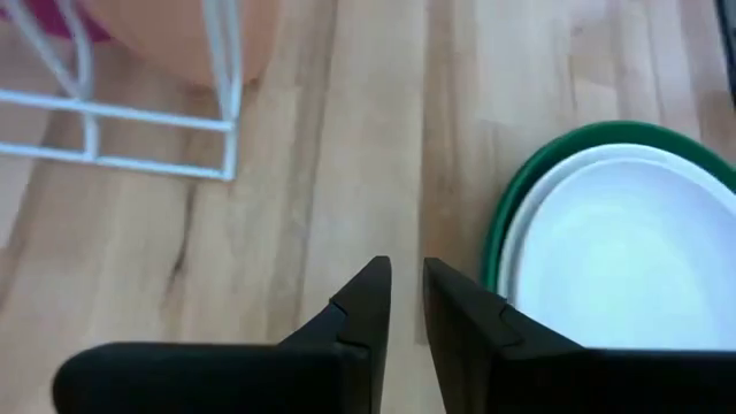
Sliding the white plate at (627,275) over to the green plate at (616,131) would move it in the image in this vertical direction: up.
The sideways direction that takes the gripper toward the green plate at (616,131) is right.
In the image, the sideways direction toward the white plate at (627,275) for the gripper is right.
